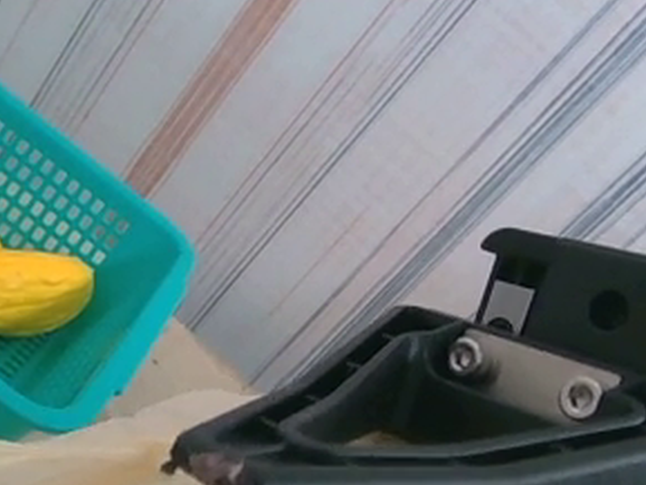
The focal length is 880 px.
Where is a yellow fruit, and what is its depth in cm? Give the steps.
Position in the image: (12, 293)
Edges: (5, 333), (8, 251)
Size in the image = sqrt((8 - 5)**2 + (333 - 251)**2) = 82 px
Real size ~ 5.1 cm
Distance from the camera = focal length * real size / size in the image = 880 * 5.1 / 82 = 54.7 cm
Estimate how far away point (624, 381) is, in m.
0.142
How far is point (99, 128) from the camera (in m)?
0.761
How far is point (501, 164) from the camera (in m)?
0.671
